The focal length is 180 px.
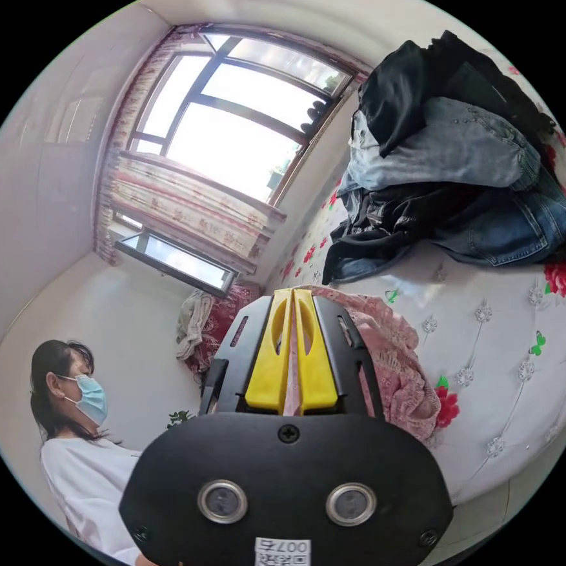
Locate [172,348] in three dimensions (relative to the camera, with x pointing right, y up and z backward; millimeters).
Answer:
(-1094, -627, -1532)

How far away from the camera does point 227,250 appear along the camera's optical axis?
1.785 metres

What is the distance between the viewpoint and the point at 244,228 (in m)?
1.676

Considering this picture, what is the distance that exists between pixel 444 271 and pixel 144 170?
227.8 cm

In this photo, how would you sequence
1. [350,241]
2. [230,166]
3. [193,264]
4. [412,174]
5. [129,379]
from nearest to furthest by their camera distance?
[412,174]
[350,241]
[129,379]
[230,166]
[193,264]

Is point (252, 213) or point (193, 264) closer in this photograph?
point (252, 213)

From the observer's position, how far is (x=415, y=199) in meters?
0.288

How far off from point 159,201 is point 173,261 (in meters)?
0.662

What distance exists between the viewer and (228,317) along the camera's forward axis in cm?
160.3

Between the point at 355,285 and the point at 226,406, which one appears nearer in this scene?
the point at 226,406

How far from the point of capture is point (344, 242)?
0.579 m

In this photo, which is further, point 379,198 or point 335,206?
point 335,206

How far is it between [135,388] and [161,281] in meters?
1.303

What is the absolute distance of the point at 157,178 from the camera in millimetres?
1372

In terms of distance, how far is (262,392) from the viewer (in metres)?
0.060

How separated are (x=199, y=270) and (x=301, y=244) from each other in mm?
1175

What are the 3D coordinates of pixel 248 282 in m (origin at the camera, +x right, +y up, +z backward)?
(-0.392, 0.009, -2.019)

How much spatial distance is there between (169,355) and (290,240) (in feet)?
5.328

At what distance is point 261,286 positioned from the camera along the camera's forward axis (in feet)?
6.677

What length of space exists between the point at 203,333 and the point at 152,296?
98.4 cm

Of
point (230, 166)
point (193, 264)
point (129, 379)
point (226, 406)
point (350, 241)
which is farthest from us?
point (193, 264)

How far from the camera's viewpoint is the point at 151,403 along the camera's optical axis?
107.4 cm

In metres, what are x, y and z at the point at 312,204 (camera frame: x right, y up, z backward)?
(0.267, 0.716, -1.565)
